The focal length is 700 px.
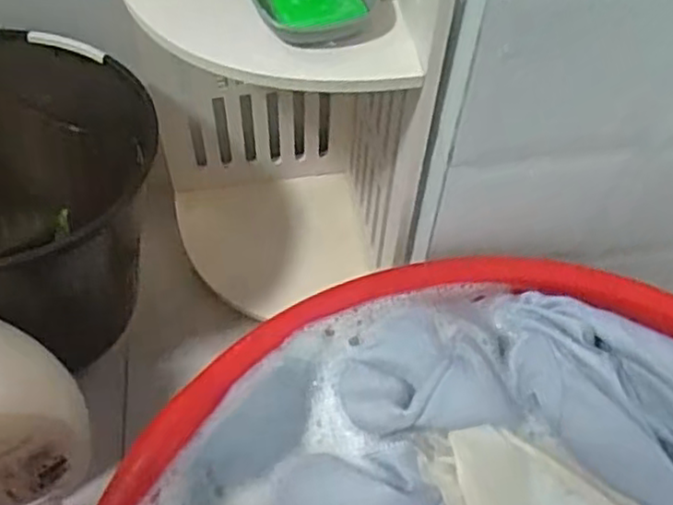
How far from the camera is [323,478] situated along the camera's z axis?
44.8 centimetres

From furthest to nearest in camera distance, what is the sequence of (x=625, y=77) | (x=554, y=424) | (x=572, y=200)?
1. (x=572, y=200)
2. (x=554, y=424)
3. (x=625, y=77)

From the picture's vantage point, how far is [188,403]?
48.7 cm

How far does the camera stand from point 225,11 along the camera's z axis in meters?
0.48

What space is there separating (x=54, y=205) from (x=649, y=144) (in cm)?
59.5

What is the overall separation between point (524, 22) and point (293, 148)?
416 millimetres

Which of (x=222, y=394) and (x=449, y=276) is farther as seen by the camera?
(x=449, y=276)

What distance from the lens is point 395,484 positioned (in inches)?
17.48

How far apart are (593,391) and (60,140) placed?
546 millimetres

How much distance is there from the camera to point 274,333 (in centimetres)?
51.1

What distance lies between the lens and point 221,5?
484 mm

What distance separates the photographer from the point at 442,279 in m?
0.55

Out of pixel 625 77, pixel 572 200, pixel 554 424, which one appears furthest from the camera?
pixel 572 200

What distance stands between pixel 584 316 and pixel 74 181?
1.736 ft

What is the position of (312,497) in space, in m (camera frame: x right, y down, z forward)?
(-0.015, 0.149, 0.441)

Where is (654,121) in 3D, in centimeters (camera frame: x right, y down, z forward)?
(21.1, -8.8, 46.0)

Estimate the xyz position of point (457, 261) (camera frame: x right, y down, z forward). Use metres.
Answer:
(0.095, 0.006, 0.552)

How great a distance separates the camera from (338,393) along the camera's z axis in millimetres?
490

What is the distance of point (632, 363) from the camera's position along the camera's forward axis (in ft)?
1.66

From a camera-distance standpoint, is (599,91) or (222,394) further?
(222,394)

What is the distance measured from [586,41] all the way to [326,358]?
0.883 ft

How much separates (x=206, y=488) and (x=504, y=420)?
0.20m
